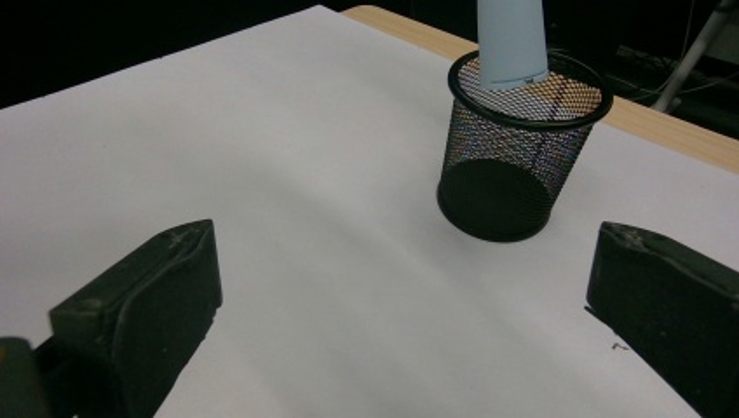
Prompt: In this picture, how far from the camera is the cup at (513, 166)? Reply in plain English.
Response: The camera is 0.215 m from the cup at (513, 166).

Prompt: Could you estimate how much farther pixel (96, 42) is from the camera than pixel (379, 321)? Reply in plain English.
Response: By about 0.425 m.

Prompt: Along the optical axis, what's the offset from pixel (532, 98) to pixel (149, 150)? Reply in plain English.
Response: Pixel (149, 150) is farther by 0.084 m.

Prompt: i need the depth for pixel (117, 121)
Reply in plain English.
Response: Its depth is about 0.367 m.

Prompt: What's the distance to pixel (644, 267) from the camera position? Reply in plain English.
Response: Close to 0.069 m.

Prompt: At what distance from the camera does pixel (633, 338) appear? Reply in plain English.
Response: 0.073 m, roughly.

